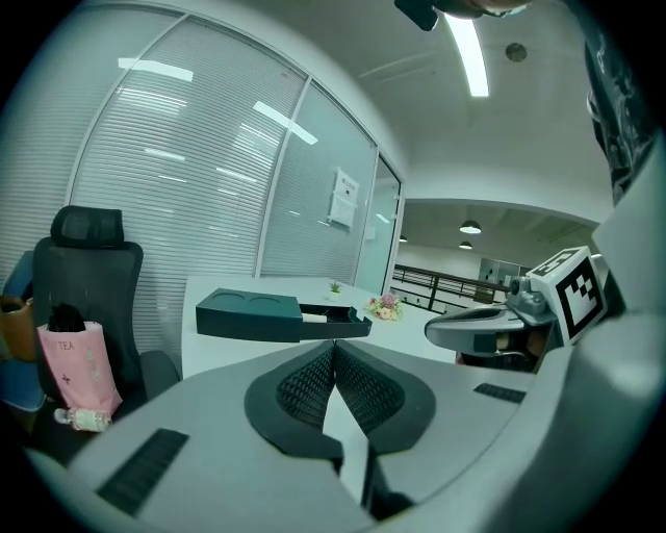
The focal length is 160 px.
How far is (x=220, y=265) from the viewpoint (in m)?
0.78

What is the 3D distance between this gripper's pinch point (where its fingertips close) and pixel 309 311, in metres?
0.41

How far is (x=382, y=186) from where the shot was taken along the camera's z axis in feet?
6.88

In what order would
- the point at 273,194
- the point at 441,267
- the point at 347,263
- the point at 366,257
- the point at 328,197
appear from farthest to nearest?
the point at 441,267 → the point at 366,257 → the point at 347,263 → the point at 328,197 → the point at 273,194

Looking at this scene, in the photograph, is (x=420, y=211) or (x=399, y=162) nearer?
(x=399, y=162)

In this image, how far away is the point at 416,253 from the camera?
405.0 cm

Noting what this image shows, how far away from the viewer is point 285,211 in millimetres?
1034

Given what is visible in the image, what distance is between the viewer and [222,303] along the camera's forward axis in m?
0.32

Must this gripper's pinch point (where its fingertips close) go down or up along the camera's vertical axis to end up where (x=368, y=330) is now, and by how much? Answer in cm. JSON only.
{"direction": "down", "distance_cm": 14.5}

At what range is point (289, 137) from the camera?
0.92m

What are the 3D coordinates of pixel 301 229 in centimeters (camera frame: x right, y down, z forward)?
(-24.1, -27.0, 115.8)

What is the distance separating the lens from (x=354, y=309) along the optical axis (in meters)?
0.55

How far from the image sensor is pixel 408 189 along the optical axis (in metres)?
2.60

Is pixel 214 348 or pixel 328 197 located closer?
pixel 214 348

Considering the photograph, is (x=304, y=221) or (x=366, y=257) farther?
(x=366, y=257)

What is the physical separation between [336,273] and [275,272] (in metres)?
0.67

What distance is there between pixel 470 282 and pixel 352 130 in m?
3.75

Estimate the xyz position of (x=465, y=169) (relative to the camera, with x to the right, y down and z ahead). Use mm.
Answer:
(2211, -1608, 1918)

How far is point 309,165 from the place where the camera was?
1092mm

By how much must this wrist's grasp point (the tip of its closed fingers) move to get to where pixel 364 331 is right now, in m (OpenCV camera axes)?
(0.086, 0.145, 0.334)

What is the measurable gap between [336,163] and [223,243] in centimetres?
115.4

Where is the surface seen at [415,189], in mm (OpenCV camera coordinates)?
(1499, -1371, 2513)

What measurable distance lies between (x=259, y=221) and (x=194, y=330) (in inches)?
30.32

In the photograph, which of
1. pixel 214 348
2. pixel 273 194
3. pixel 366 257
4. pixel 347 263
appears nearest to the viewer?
pixel 214 348

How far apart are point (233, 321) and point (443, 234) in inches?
177.58

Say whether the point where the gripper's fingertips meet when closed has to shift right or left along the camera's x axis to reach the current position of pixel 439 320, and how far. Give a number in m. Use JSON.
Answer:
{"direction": "right", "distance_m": 0.109}

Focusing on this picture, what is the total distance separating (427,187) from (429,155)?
0.70 meters
